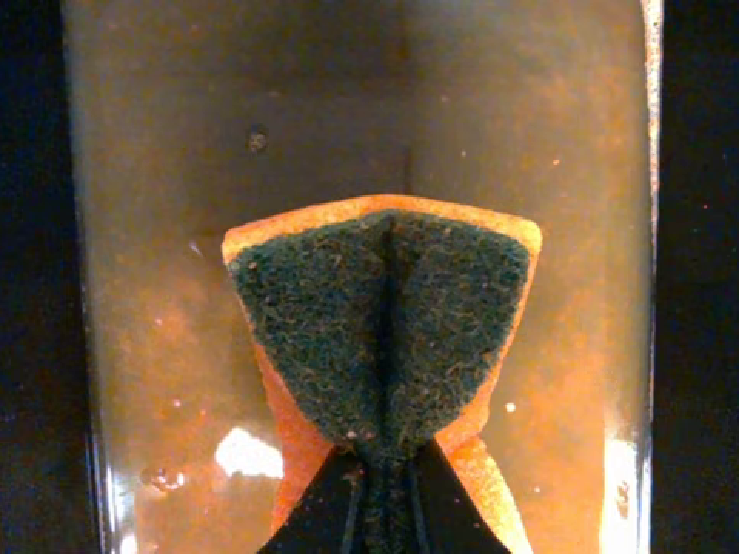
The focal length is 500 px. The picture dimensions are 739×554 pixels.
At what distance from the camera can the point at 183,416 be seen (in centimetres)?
14.8

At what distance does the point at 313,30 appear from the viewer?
142mm

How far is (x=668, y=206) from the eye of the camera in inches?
6.00

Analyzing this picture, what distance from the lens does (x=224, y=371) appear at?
0.15m

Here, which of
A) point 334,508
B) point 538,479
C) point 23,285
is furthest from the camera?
point 538,479

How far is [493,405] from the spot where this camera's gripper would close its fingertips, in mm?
74

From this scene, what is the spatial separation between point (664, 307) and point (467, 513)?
127 mm

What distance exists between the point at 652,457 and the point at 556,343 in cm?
5.2

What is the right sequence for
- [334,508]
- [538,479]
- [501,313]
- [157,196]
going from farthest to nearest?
[538,479], [157,196], [501,313], [334,508]

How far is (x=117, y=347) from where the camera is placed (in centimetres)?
14.4

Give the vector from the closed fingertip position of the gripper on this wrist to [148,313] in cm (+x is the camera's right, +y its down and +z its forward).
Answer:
(-6.5, -2.4, 4.9)

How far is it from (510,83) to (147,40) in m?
0.10

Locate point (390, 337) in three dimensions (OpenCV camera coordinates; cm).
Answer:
(0.4, 1.1, 8.8)

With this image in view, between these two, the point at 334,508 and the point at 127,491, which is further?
the point at 127,491

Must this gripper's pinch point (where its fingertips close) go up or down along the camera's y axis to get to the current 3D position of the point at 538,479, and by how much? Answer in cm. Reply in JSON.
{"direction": "down", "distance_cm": 3.3}

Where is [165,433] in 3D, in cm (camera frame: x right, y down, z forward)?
(-6.0, 4.6, 14.8)

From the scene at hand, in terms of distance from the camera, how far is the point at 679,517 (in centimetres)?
15.3

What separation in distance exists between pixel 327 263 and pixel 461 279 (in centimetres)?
2.3

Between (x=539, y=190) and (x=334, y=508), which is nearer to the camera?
(x=334, y=508)

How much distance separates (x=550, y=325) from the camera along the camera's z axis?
0.519ft

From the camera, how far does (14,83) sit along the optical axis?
0.12 meters

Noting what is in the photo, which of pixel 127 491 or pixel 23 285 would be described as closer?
pixel 23 285

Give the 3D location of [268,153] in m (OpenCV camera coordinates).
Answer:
(-0.029, -0.036, 0.144)

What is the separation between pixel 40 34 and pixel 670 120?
0.18 meters

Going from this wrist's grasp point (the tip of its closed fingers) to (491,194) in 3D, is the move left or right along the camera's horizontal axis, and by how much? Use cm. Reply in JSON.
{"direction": "right", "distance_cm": 3.6}

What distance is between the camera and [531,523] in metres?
0.17

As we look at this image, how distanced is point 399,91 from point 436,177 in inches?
1.08
